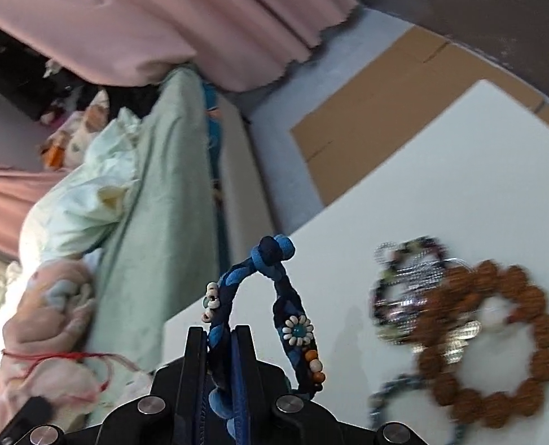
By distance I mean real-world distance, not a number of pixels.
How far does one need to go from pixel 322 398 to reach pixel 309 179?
3.053 ft

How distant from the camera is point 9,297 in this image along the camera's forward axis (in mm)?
1552

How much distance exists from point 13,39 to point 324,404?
2.507 meters

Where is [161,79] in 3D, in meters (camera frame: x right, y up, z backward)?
(-0.447, 0.606, -1.303)

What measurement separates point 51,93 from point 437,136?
242.9 cm

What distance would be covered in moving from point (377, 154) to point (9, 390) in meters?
1.086

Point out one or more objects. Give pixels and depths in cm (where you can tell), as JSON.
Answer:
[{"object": "blue braided bracelet", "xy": [287, 299]}, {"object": "brown bead bracelet", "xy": [538, 330]}, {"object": "white table", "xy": [465, 178], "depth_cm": 22.2}]

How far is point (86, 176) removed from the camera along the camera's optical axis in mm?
1081

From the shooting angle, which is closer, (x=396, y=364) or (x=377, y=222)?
(x=396, y=364)

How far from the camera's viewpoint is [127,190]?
0.801 metres

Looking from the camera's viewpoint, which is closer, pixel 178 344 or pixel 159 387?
pixel 159 387

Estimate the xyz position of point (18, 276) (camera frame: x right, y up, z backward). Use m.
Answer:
(-1.587, -0.319, -1.732)

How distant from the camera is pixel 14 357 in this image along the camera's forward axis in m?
0.457

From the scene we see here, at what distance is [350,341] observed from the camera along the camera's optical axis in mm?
228

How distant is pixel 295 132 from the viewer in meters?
1.305

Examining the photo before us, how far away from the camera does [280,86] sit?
1.616 metres

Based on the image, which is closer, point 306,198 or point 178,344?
point 178,344

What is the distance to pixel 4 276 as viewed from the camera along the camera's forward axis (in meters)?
1.806
